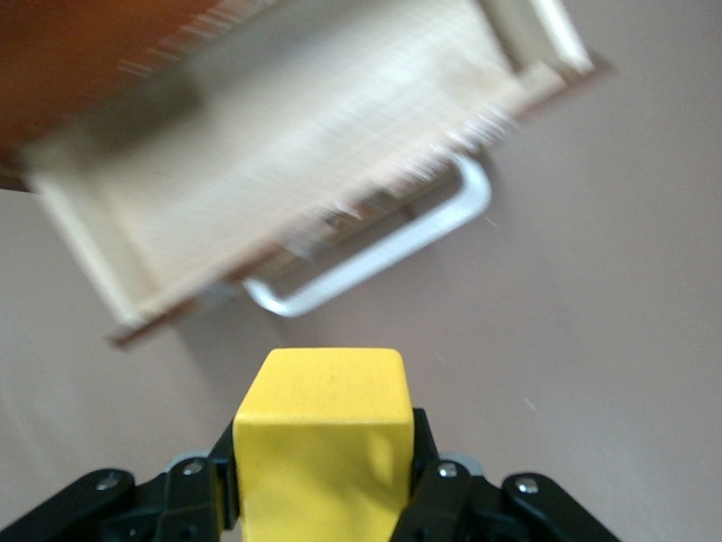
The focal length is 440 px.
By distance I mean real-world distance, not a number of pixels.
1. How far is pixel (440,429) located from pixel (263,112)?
343 mm
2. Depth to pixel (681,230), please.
427 mm
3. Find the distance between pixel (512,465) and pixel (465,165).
329 mm
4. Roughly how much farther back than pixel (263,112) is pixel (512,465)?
140 mm
